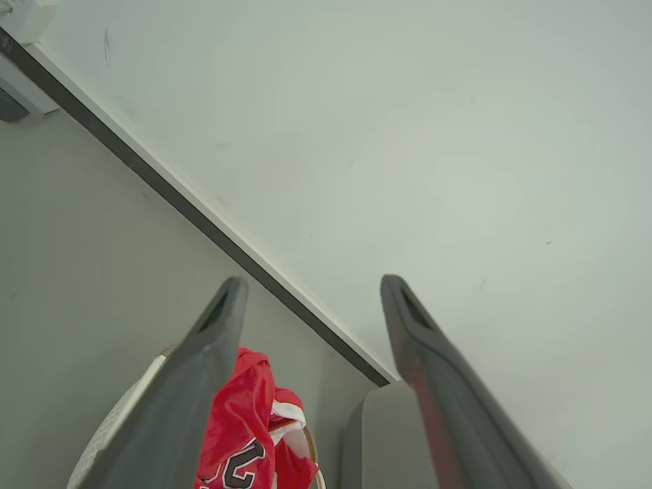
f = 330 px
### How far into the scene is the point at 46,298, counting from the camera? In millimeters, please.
450 millimeters

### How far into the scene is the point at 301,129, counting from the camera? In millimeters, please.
651 millimeters

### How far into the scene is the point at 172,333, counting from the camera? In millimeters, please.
582 millimeters

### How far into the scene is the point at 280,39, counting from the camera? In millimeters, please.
577 millimeters

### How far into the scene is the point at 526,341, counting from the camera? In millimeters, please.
882 millimeters

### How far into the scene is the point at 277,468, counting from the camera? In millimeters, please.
477 millimeters

